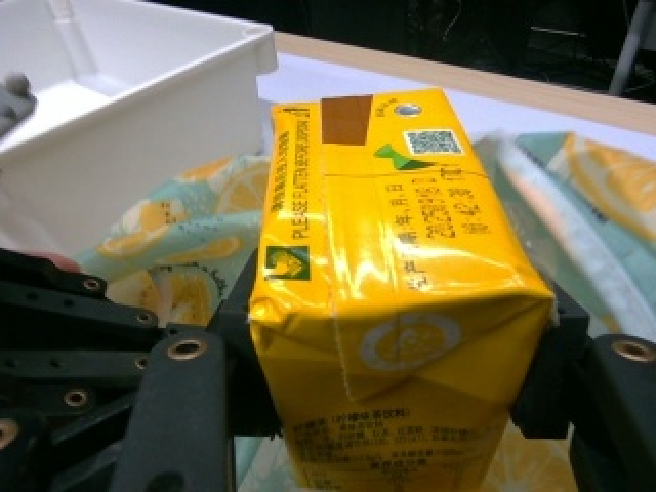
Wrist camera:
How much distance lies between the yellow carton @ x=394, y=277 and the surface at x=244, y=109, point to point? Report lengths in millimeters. Roughly 253mm
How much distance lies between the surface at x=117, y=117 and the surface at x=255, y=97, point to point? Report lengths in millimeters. Roughly 95mm
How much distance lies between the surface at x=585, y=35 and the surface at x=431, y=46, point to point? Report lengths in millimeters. Roughly 581mm
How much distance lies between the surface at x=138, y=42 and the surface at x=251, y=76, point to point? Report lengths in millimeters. Roughly 163mm
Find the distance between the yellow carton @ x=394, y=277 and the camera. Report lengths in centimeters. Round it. Roughly 6cm
